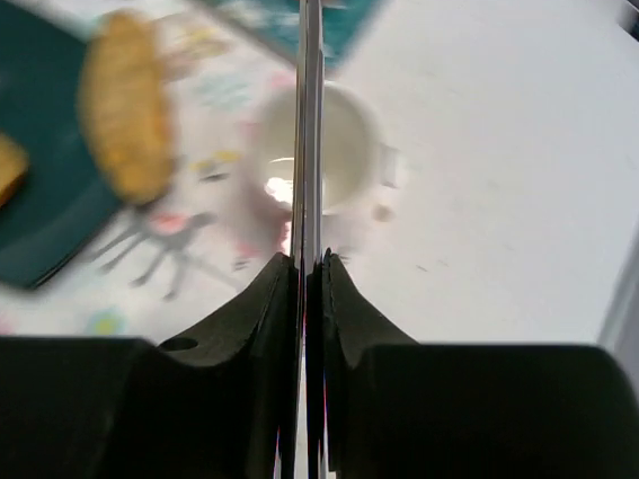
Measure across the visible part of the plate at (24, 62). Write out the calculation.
Actual span ≈ 19.1 cm
Edges: (42, 19), (42, 282)
Span in pixels = 282 - 19 = 263 px
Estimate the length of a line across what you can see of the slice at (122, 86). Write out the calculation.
Actual span ≈ 13.0 cm
Edges: (114, 14), (135, 203)
Span in pixels = √((135 - 114)² + (203 - 14)²) = 190 px
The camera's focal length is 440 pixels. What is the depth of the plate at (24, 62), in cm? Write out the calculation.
Distance = focal length · actual span / span in pixels = 440 · 19.1 / 263 = 32.0 cm
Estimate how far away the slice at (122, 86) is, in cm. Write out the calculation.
Distance = focal length · actual span / span in pixels = 440 · 13.0 / 190 = 30.1 cm
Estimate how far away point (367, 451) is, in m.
0.039
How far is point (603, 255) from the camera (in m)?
0.439
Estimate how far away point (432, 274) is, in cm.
38.9
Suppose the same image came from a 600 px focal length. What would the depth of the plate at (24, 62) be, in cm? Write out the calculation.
Distance = focal length · actual span / span in pixels = 600 · 19.1 / 263 = 43.6 cm
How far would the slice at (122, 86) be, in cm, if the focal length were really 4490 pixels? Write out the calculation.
Distance = focal length · actual span / span in pixels = 4490 · 13.0 / 190 = 307.2 cm
